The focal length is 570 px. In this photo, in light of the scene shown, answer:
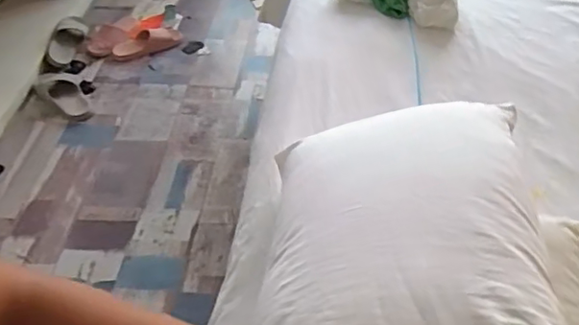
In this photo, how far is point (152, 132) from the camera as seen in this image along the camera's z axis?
5.913ft

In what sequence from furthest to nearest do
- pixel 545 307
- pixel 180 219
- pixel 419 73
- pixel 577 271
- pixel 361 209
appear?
1. pixel 180 219
2. pixel 419 73
3. pixel 577 271
4. pixel 361 209
5. pixel 545 307

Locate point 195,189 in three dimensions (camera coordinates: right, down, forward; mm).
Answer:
(-251, 69, 1662)

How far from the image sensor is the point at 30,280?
1.281ft

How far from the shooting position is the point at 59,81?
1869 millimetres

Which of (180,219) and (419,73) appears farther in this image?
(180,219)

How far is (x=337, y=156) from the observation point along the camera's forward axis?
30.89 inches

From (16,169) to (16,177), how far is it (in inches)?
1.03

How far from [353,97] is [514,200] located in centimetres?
63.7

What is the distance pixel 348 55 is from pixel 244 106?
24.84 inches

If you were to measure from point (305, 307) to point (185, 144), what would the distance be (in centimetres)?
122.0

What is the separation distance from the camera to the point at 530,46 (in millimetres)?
1290

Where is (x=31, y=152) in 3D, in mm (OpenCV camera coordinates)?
(-700, -36, 1724)

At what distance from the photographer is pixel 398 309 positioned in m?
0.540

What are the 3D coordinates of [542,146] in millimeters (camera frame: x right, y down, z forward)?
(505, -30, 1075)

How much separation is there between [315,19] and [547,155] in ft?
2.188

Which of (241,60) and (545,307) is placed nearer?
(545,307)

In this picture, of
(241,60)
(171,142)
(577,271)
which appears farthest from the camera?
(241,60)

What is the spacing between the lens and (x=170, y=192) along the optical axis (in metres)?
1.645

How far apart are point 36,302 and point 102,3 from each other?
77.30 inches

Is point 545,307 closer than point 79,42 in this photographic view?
Yes

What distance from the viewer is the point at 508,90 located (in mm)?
1198

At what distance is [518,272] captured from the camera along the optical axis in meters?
0.576
